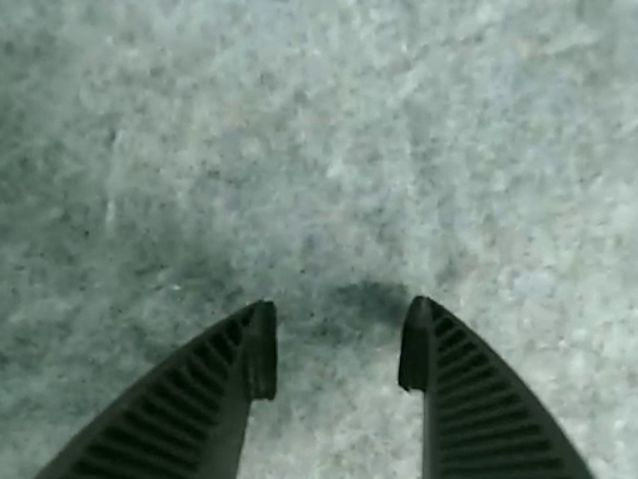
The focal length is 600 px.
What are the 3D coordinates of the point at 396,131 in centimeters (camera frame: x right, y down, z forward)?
(1.6, -2.2, 12.1)

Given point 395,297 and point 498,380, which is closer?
point 498,380

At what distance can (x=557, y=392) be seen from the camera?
127mm

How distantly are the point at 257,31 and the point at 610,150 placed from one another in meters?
0.075

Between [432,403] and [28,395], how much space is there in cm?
9.0

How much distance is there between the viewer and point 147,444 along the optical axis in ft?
0.293

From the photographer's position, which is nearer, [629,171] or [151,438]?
[151,438]

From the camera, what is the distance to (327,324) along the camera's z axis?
128mm

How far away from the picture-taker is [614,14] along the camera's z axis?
116mm

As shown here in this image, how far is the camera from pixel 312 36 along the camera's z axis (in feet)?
0.393

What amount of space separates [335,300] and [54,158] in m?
0.066

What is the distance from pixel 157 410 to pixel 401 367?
4.9 cm

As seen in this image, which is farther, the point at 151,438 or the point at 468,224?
the point at 468,224

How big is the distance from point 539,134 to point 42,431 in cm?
12.4

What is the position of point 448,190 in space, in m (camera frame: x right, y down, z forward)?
(0.026, -0.010, 0.122)

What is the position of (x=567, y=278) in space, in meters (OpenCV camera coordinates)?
(0.051, 0.008, 0.123)

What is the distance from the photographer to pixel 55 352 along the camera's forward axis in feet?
0.436

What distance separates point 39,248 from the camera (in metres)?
0.130

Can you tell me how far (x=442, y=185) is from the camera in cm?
12.2

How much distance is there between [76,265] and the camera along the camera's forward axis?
13.0 centimetres
